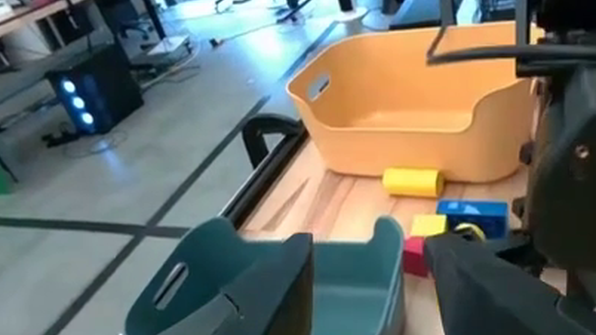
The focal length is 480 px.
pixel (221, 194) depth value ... 2.44 m
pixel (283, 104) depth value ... 3.18 m
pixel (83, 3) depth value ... 3.83 m
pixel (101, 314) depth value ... 1.93 m
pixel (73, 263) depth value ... 2.31 m
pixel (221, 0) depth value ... 5.54 m
